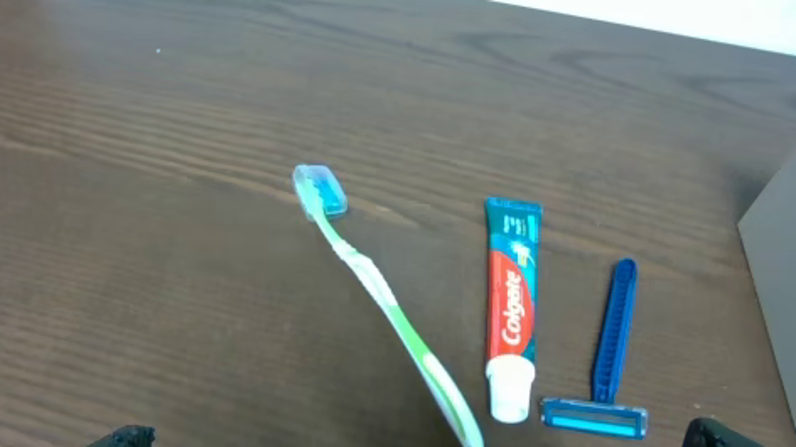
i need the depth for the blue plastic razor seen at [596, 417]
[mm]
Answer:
In this image, the depth of the blue plastic razor seen at [596, 417] is roughly 242 mm.
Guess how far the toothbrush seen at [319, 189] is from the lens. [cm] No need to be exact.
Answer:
In this image, the depth of the toothbrush seen at [319, 189] is roughly 32 cm.
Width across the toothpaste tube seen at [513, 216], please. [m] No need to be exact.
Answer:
A gripper closing on the toothpaste tube seen at [513, 216] needs an opening of about 0.02 m.
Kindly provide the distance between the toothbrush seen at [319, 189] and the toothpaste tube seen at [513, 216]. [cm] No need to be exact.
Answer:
The distance of the toothbrush seen at [319, 189] from the toothpaste tube seen at [513, 216] is about 11 cm.
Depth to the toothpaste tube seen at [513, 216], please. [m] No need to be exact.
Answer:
In this image, the depth of the toothpaste tube seen at [513, 216] is roughly 0.32 m.
